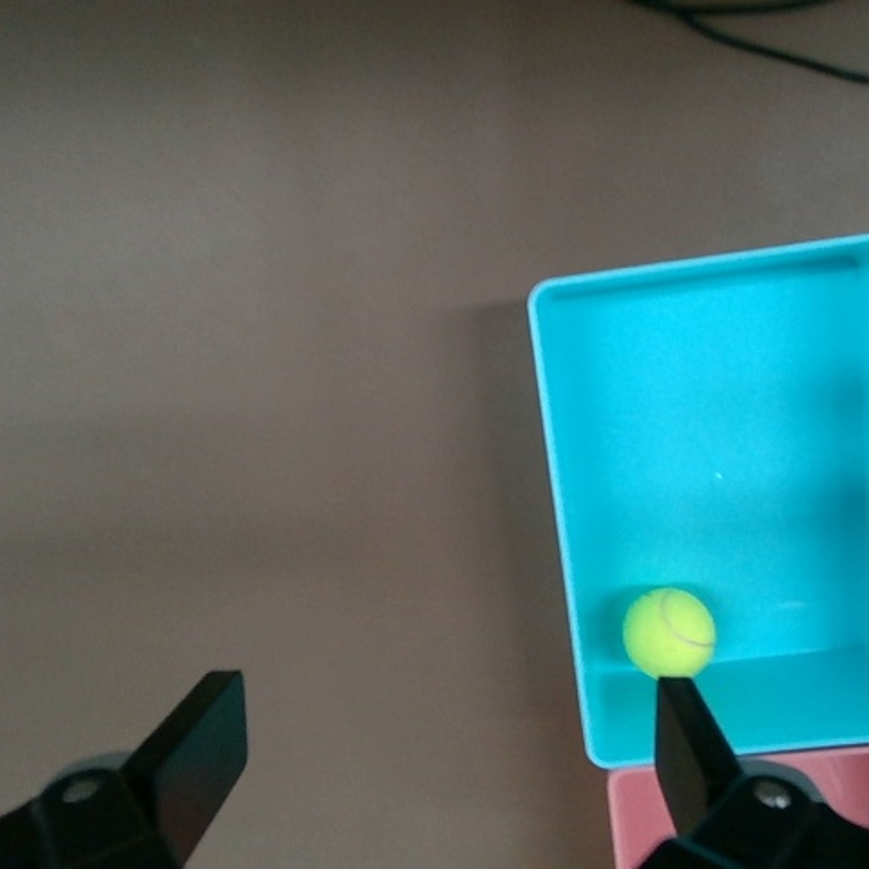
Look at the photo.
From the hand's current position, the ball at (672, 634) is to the right.
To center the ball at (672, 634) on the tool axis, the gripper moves 13 centimetres right and 12 centimetres down.
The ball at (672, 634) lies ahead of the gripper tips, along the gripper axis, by 31 centimetres.
